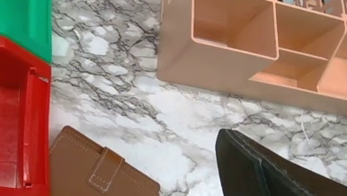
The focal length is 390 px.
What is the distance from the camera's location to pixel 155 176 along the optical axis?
37.1cm

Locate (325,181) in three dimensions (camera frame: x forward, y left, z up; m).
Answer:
(0.100, -0.037, -0.020)

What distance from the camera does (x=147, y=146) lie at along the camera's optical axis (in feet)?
1.240

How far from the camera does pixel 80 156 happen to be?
0.327 m

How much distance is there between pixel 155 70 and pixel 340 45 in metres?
0.206

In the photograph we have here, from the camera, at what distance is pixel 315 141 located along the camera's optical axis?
454mm

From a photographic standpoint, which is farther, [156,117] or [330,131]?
[330,131]

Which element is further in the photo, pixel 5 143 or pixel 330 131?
pixel 330 131

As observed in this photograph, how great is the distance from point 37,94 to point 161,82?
13.8 centimetres

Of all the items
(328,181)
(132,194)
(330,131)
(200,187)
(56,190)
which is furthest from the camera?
(330,131)

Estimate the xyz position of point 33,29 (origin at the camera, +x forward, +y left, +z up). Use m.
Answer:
(0.325, 0.122, 0.060)

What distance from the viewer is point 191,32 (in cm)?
33.1

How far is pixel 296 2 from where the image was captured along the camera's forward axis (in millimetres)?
488

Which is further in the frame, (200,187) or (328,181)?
(200,187)

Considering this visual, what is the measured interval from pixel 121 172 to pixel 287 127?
0.668 ft

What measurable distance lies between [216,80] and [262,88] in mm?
53

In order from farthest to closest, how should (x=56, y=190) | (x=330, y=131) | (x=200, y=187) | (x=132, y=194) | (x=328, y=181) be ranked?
(x=330, y=131), (x=200, y=187), (x=132, y=194), (x=56, y=190), (x=328, y=181)

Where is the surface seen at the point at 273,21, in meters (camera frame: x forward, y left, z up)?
(0.371, -0.091, 0.071)

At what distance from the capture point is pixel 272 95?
0.433 meters

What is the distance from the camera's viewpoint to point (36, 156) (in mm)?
296

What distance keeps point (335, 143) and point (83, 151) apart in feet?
0.955

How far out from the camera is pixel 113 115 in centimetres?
37.5

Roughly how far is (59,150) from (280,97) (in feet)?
0.808
